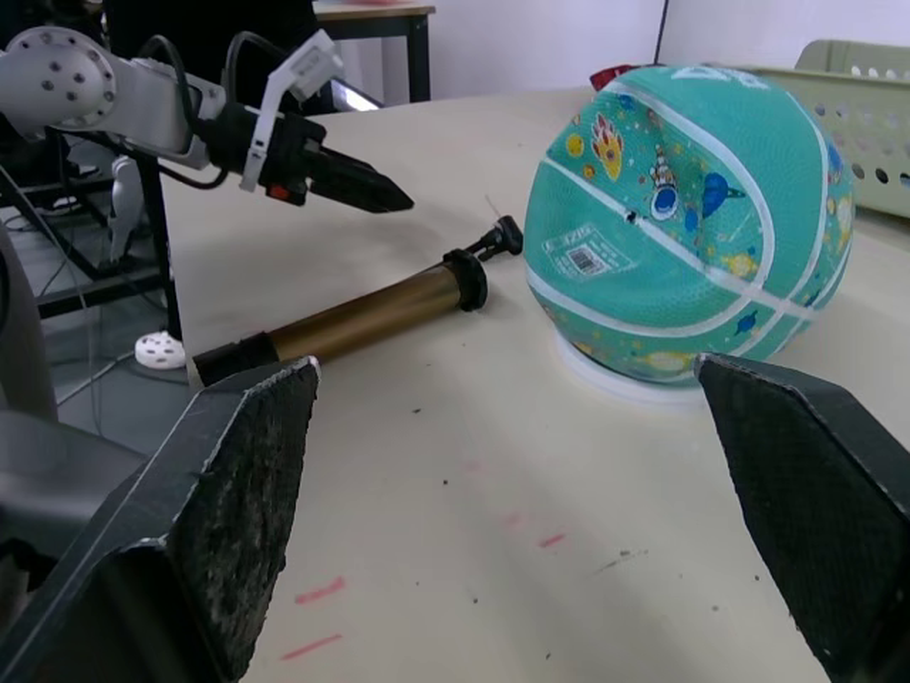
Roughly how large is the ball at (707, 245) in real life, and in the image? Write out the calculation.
Physical span ≈ 16.6 cm
Edges: (577, 116), (796, 334)
Apparent span = √((796 − 577)² + (334 − 116)²) = 309 px
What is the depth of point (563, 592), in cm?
22.4
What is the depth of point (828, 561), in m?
0.067
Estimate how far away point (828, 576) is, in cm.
6.8
